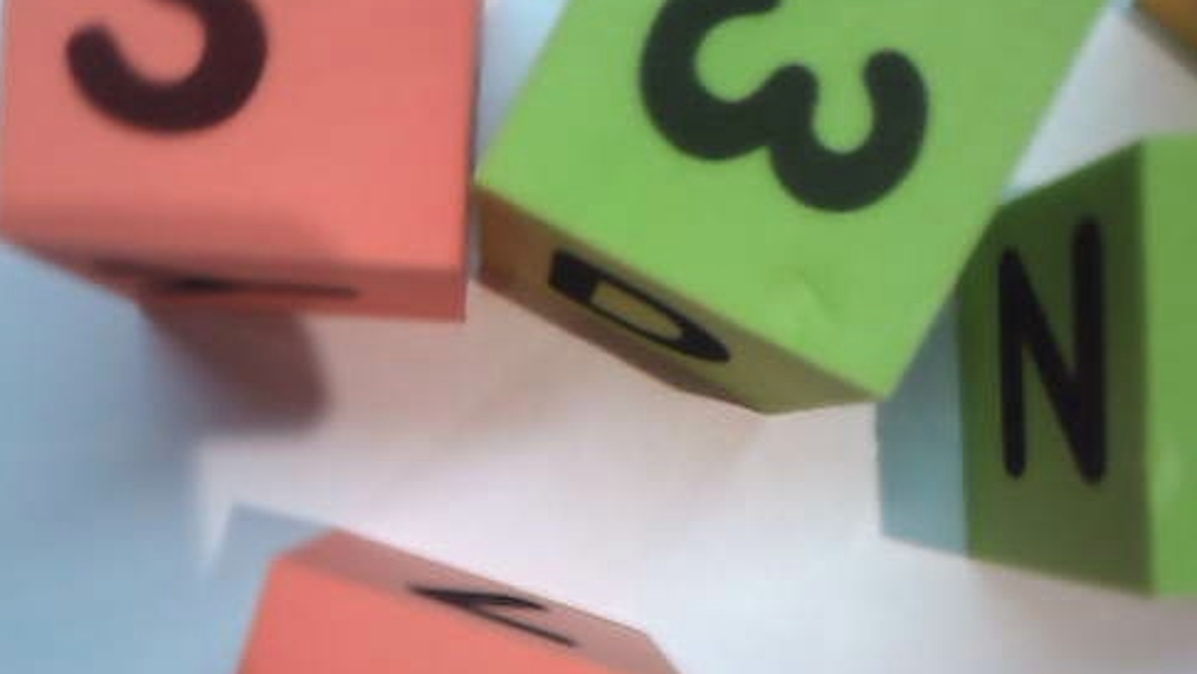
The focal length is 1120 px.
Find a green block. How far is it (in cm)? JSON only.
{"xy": [741, 178], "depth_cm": 11.8}
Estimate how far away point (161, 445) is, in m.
0.172
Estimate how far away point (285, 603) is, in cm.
12.1
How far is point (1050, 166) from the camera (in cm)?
16.8
